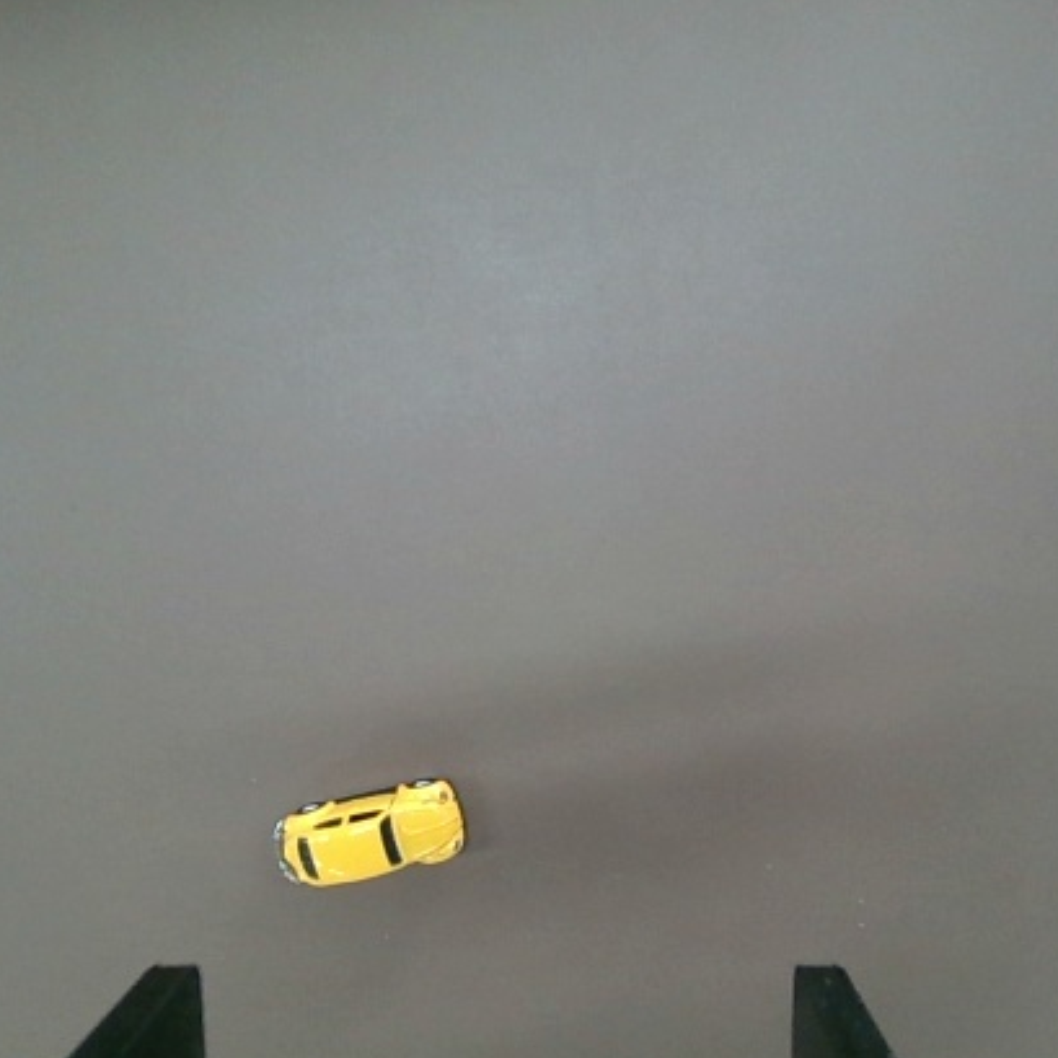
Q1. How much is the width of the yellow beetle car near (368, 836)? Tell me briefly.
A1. Close to 4.7 centimetres.

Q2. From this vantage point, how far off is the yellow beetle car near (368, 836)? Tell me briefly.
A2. Roughly 57.1 centimetres.

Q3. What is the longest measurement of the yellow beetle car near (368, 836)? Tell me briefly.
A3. I'd say 11.1 centimetres.

